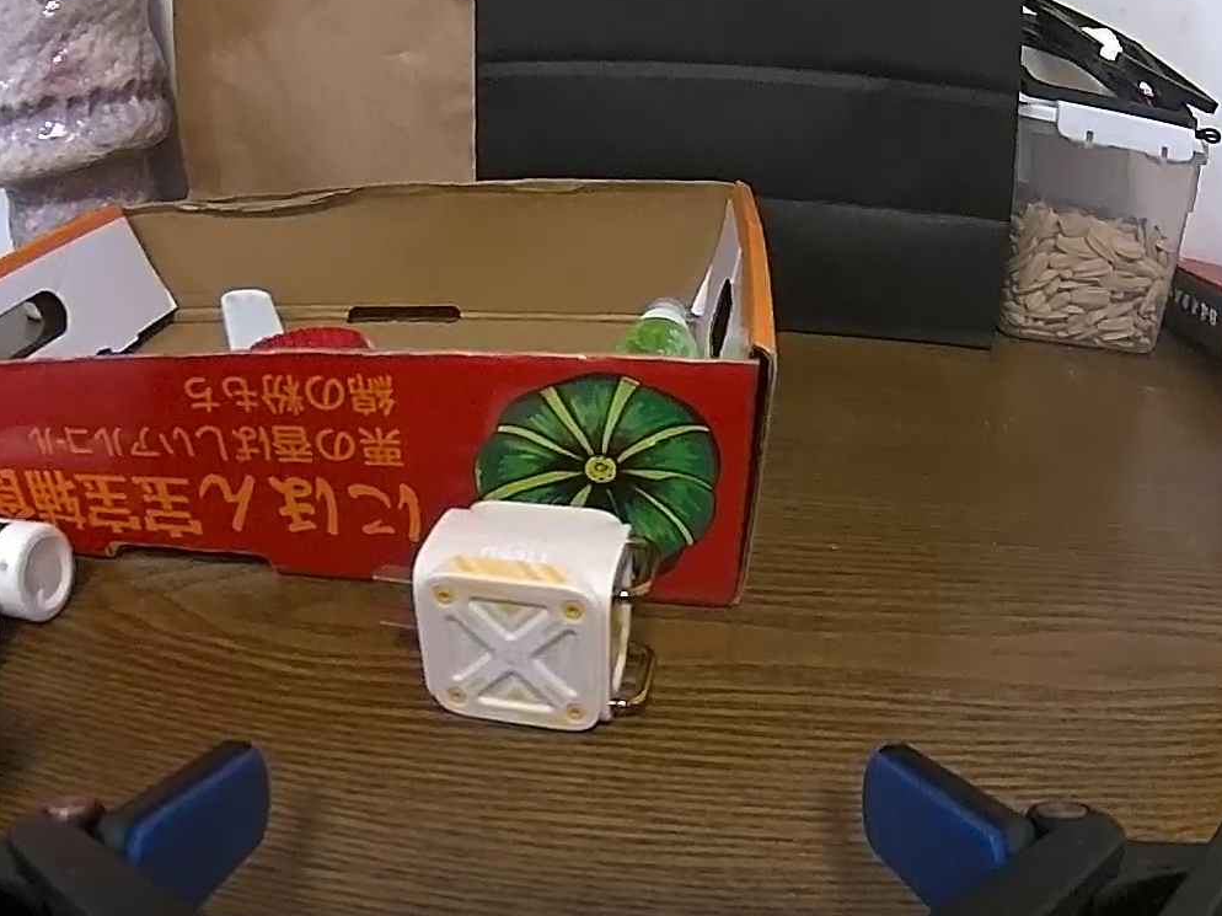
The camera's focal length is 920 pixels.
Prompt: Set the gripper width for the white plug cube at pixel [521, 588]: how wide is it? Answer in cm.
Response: 4.6 cm.

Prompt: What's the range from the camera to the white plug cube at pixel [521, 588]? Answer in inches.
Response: 7.4 in.

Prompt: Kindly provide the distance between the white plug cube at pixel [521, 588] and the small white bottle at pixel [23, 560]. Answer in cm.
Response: 15.3 cm.

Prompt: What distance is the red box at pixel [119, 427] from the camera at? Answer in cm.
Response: 23.7 cm.

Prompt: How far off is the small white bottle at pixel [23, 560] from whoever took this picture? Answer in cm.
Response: 22.9 cm.

